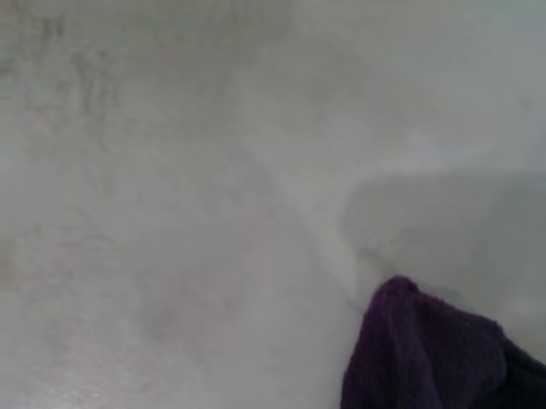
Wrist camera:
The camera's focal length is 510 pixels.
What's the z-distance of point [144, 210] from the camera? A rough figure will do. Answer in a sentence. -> Point [144, 210] is at a depth of 193 mm.
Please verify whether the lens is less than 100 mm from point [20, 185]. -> No.
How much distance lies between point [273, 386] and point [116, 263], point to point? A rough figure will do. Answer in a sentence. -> The distance from point [273, 386] to point [116, 263] is 73 mm.
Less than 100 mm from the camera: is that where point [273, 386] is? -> No.
